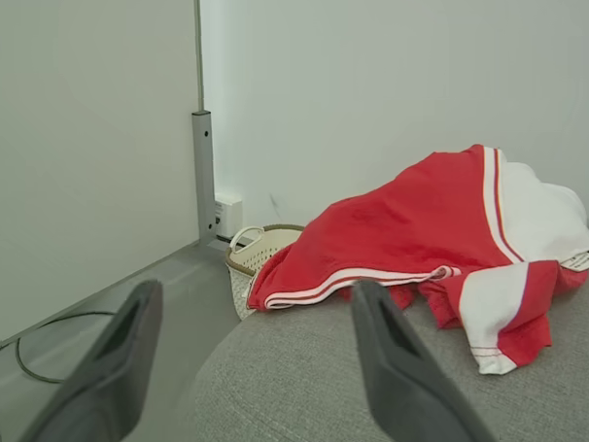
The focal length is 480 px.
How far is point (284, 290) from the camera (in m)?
0.398
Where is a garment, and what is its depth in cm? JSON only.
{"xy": [468, 233], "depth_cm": 38.3}
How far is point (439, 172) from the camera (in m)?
0.406
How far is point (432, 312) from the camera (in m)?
0.336
